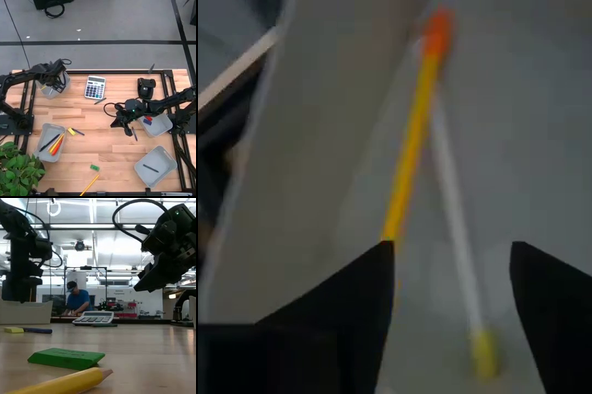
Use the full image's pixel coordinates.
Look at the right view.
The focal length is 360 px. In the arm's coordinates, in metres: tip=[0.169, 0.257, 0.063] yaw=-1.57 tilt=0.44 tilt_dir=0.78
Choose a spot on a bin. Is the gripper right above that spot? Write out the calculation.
Bin: at (293, 164)
Where the gripper would land: (494, 230)
Gap right in the picture ≈ -0.083 m
Gap up in the picture ≈ 0.033 m
Picture right, in the arm's axes = (cos(yaw), sin(yaw)) = (cos(-1.57), sin(-1.57)) = (0.001, -1.000)
Picture up, in the arm's axes = (-sin(yaw), cos(yaw)) = (1.000, 0.001)
Move = gap right * picture right + gap up * picture up = -0.083 * (0.001, -1.000) + 0.033 * (1.000, 0.001) = (0.033, 0.083) m
Goal = tip + move = (0.169, 0.257) + (0.033, 0.083) = (0.202, 0.340) m
Distance to move = sqrt(0.033^2 + 0.083^2) = 0.089 m
Lined up (within 0.02 m)? 0.089 >= 0.02, so no
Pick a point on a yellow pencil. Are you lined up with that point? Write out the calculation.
Yellow pencil: at (407, 142)
Where the gripper would land: (494, 230)
Gap right in the picture ≈ -0.044 m
Gap up in the picture ≈ 0.045 m
Picture right, in the arm's axes = (cos(yaw), sin(yaw)) = (cos(-1.57), sin(-1.57)) = (0.001, -1.000)
Picture up, in the arm's axes = (-sin(yaw), cos(yaw)) = (1.000, 0.001)
Move = gap right * picture right + gap up * picture up = -0.044 * (0.001, -1.000) + 0.045 * (1.000, 0.001) = (0.045, 0.044) m
Goal = tip + move = (0.169, 0.257) + (0.045, 0.044) = (0.214, 0.301) m
Distance to move = sqrt(0.045^2 + 0.044^2) = 0.063 m
Lined up (within 0.02 m)? 0.063 >= 0.02, so no
